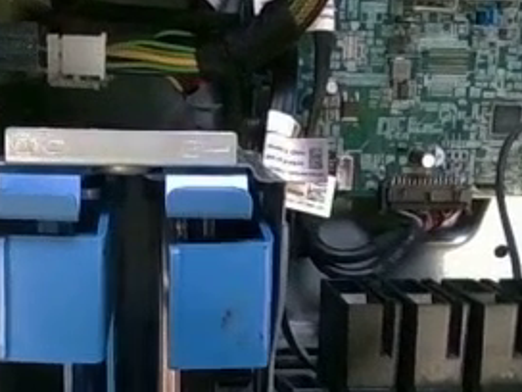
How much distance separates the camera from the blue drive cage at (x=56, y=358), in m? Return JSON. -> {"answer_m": 0.148}
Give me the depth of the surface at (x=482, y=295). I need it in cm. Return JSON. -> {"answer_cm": 24.1}
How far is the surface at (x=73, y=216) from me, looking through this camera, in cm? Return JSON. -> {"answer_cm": 14.1}
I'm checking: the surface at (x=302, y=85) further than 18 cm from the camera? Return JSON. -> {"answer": true}
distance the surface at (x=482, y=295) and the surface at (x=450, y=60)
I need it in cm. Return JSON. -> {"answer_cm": 9.7}
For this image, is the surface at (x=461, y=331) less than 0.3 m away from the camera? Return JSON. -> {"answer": true}
